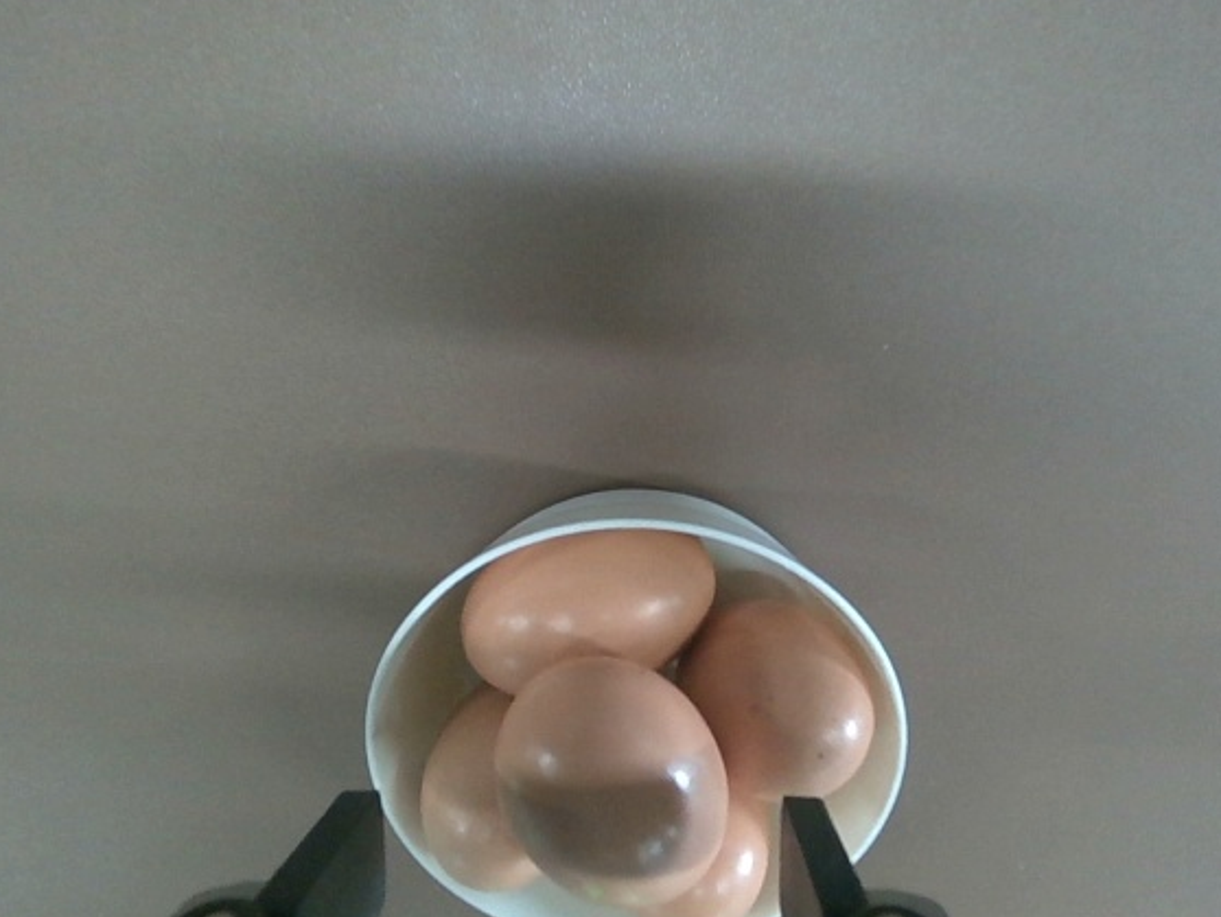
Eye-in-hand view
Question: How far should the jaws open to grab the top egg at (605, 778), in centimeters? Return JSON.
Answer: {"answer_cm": 4.2}

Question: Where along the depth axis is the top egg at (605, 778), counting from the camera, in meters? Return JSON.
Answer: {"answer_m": 0.151}

